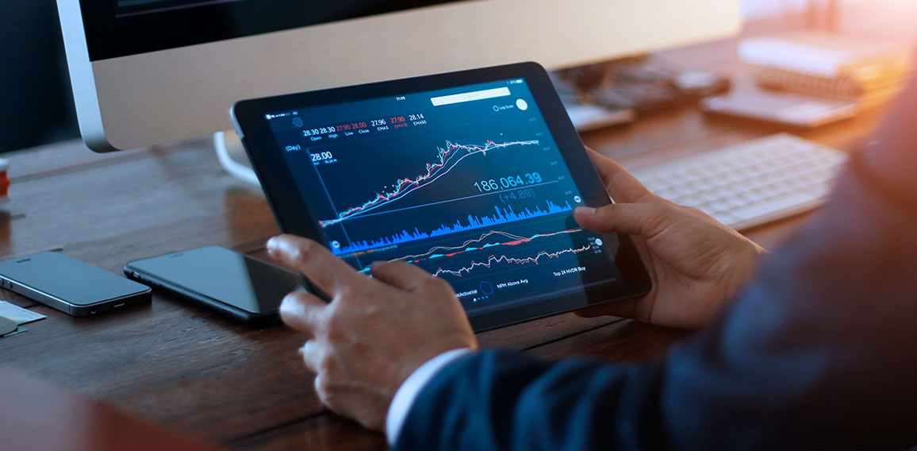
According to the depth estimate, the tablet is 96.6 cm from the camera.
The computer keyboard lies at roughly 123.5 cm from the camera.
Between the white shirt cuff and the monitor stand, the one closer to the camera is the white shirt cuff.
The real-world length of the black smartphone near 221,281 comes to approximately 13.7 cm.
